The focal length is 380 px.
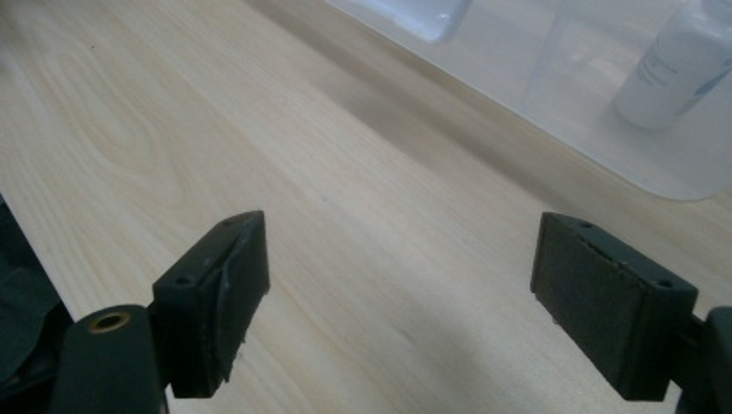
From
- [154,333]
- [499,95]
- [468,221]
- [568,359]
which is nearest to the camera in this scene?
[154,333]

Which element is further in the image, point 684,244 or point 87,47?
point 87,47

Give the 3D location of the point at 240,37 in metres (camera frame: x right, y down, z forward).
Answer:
(-0.079, -0.107, 0.236)

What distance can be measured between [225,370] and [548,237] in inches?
3.15

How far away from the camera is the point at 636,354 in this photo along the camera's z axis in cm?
6.8

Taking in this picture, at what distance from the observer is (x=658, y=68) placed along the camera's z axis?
16.1cm

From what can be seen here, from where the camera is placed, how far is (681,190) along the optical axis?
16.9 centimetres

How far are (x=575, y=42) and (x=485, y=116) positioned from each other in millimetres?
80

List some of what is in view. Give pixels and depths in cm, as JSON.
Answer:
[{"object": "box wall", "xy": [551, 130], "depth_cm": 18.8}, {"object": "bottle", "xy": [675, 69], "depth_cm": 15.5}]

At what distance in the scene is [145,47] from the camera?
0.238 metres

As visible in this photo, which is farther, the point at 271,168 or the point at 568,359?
the point at 271,168

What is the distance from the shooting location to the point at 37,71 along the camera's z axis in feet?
0.763

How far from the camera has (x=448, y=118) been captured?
19.6 centimetres

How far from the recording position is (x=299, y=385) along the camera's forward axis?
0.139m

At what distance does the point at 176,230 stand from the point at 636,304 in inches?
6.79

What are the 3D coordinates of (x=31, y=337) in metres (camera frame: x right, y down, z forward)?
(-0.196, 0.077, 0.220)

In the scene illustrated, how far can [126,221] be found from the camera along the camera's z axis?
17.7 cm

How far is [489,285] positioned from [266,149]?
125 mm
